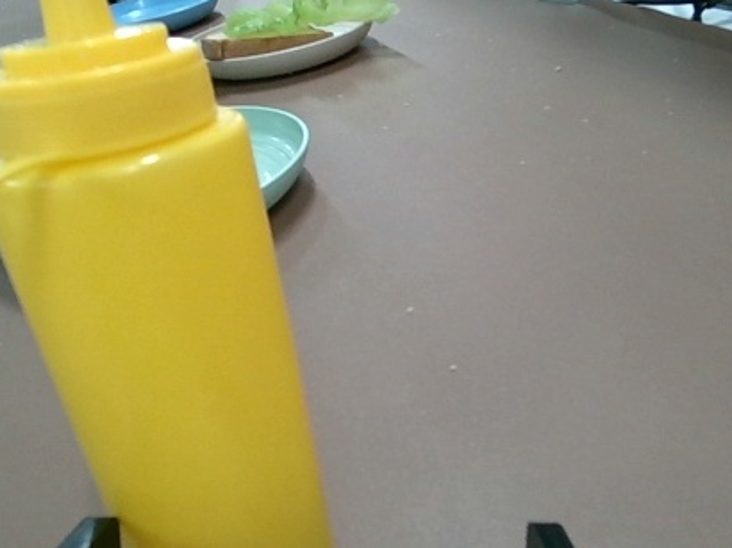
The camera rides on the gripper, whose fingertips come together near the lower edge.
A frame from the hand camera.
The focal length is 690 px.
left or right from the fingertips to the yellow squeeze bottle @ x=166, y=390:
left
